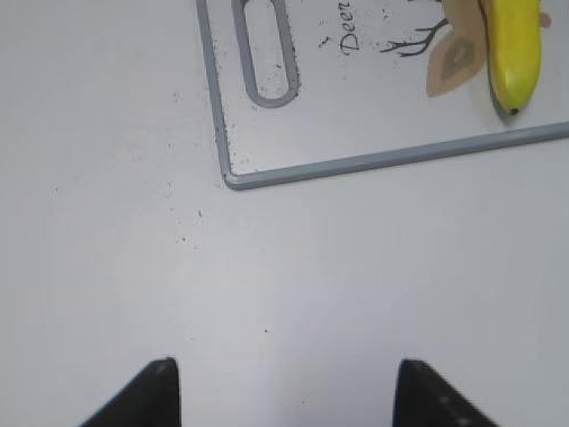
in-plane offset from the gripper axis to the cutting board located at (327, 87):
Right: 3.4 centimeters, up: 4.5 centimeters
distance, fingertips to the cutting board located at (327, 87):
33.6 centimeters
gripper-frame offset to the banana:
Right: 15.8 centimeters, up: 8.9 centimeters, forward: 31.3 centimeters
